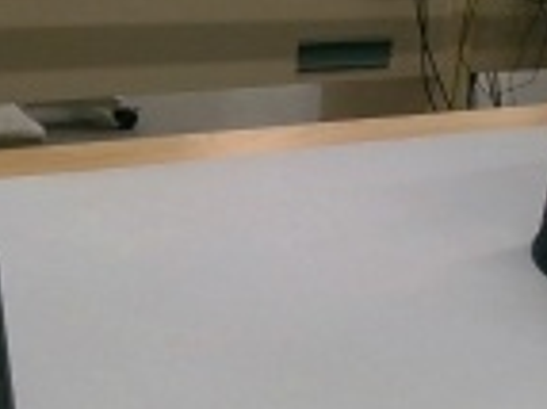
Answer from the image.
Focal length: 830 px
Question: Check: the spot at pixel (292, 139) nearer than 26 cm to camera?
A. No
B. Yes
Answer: A.

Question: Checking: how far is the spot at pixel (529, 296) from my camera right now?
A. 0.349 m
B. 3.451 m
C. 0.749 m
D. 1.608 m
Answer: A.

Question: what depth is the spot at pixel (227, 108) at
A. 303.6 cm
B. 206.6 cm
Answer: B.

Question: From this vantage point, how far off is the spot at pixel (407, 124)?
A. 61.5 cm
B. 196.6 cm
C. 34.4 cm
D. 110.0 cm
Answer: A.

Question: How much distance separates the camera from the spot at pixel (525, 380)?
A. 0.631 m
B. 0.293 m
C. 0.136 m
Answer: B.

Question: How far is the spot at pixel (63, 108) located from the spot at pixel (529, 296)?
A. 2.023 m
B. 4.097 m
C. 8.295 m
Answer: A.

